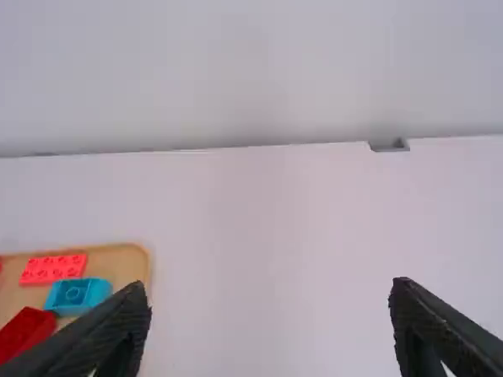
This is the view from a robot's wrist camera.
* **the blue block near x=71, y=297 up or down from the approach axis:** down
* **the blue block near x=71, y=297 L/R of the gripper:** left
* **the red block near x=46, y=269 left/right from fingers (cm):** 25.2 to the left
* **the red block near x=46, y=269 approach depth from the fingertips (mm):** 216
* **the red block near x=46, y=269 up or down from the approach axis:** down
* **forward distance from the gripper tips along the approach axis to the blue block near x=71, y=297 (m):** 0.177
